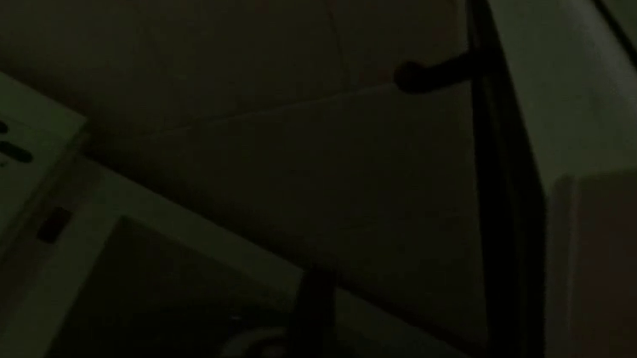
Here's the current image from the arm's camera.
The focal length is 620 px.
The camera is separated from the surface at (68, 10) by 0.394 m.
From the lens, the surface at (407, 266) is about 0.479 m away.
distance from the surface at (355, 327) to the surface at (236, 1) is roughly 0.238 m
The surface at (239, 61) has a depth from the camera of 0.399 m.
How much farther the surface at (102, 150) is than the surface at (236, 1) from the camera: 0.070 m.
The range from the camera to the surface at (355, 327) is 0.456 m.
